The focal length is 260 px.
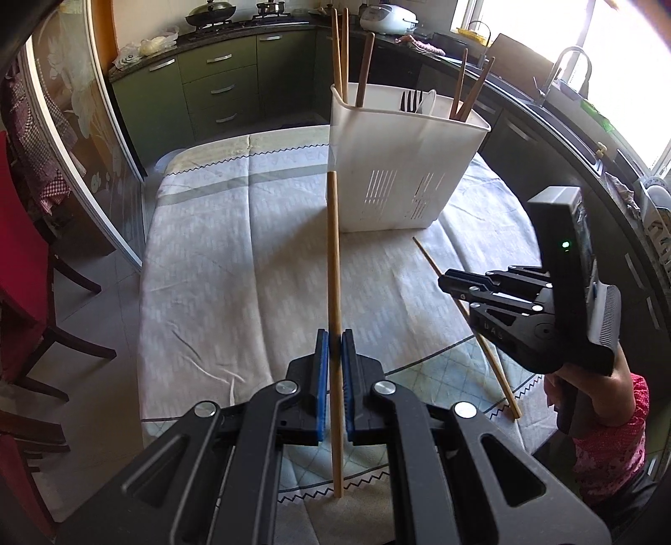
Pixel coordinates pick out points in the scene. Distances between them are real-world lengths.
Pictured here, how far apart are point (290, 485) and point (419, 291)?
0.235 metres

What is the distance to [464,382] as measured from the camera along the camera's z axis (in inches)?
8.83

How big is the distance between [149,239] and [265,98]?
1.630 metres

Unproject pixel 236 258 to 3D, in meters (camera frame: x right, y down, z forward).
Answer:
(-0.107, -0.017, 0.271)

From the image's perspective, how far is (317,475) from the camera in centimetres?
17.3

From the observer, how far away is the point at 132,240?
846 mm

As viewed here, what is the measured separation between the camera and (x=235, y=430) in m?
0.065

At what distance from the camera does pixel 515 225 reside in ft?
1.143

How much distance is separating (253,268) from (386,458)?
23.2 centimetres

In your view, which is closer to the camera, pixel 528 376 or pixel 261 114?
pixel 528 376

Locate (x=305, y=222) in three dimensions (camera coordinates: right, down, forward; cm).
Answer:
(-3.3, -6.2, 30.3)

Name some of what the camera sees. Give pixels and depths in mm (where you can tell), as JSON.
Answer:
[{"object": "pale patterned cloth", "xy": [235, 268], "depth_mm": 265}, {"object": "white slotted utensil holder", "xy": [403, 168], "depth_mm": 217}, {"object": "sink", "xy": [568, 134]}, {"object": "wooden chopstick", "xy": [334, 260], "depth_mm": 136}]

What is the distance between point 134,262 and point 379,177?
993 millimetres

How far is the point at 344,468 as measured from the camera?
0.178 m

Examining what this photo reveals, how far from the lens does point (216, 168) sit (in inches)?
13.54

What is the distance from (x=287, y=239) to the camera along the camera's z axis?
0.947ft

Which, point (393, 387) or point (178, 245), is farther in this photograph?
point (178, 245)

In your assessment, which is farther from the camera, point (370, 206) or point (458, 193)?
point (458, 193)
